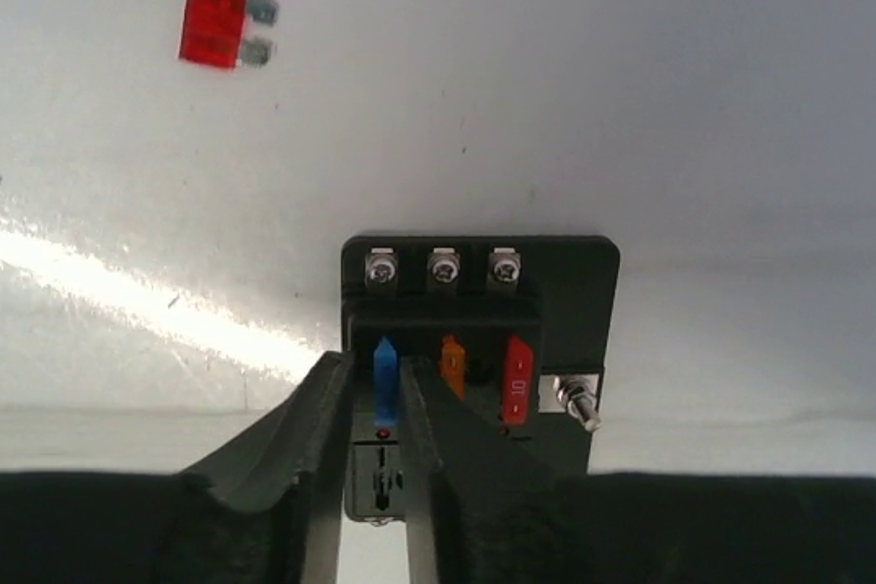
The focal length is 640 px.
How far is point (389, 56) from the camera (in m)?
0.145
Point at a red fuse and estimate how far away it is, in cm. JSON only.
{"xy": [517, 354], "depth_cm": 15.2}
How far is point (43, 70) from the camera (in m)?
0.142
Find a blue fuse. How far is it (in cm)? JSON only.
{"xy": [387, 362], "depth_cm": 14.5}
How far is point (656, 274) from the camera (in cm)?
17.0
